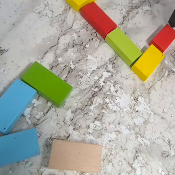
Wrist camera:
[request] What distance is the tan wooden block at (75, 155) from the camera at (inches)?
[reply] Around 8.2 inches.
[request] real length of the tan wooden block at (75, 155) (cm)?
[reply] close to 5.9 centimetres
